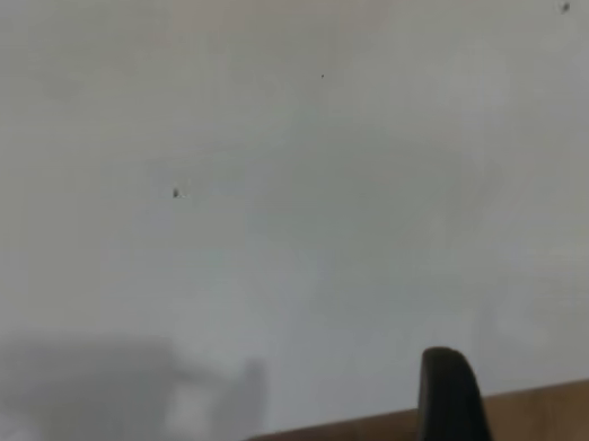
Q: Estimate the distance between the camera and pixel (274, 157).
A: 39.3 cm
Q: So how far away from us is pixel (587, 417) in this picture?
A: 42.3 cm
Q: Depth to pixel (77, 252), please.
A: 35.6 cm
Q: What distance separates pixel (419, 19) from the camera?
A: 43.3 cm
Q: please estimate depth for pixel (340, 283)
A: 38.9 cm
Q: how far between pixel (419, 19) and pixel (274, 157)
A: 13.3 cm
